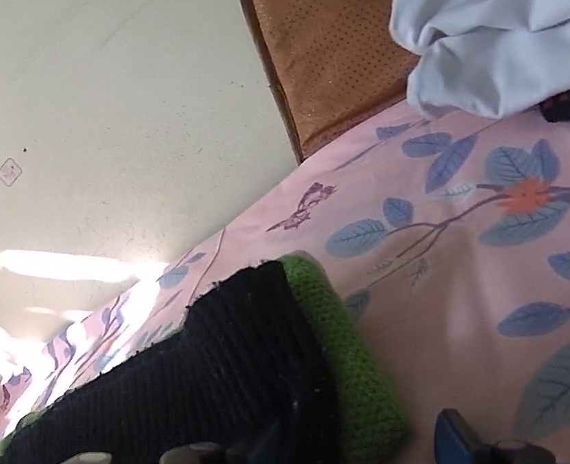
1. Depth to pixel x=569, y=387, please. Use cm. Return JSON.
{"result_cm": 13.1}
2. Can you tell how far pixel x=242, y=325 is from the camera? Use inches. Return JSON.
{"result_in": 6.9}
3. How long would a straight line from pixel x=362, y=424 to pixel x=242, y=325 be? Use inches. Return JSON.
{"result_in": 2.1}
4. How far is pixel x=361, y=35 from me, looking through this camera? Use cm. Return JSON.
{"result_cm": 40.6}
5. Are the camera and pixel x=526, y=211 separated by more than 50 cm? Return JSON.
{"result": false}
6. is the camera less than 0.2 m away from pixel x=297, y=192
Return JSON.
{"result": false}
